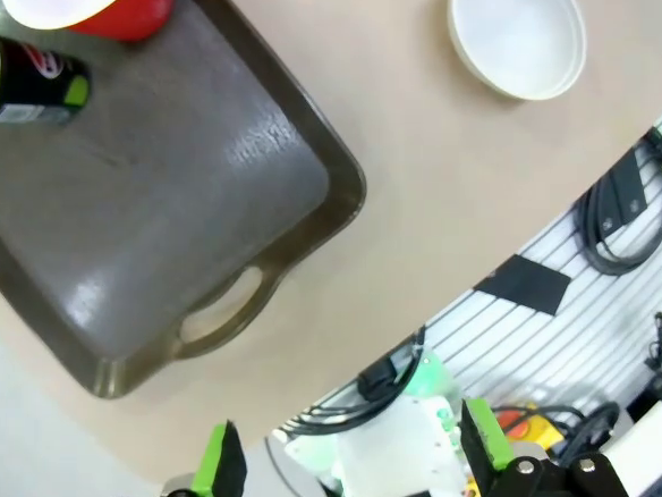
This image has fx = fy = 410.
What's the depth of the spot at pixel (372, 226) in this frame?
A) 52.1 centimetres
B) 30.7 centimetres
B) 30.7 centimetres
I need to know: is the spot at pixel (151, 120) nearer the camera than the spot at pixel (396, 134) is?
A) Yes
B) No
A) Yes
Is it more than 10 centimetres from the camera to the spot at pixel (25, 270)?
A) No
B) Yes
B) Yes
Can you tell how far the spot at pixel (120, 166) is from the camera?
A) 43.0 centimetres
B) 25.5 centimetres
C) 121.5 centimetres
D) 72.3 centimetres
B) 25.5 centimetres
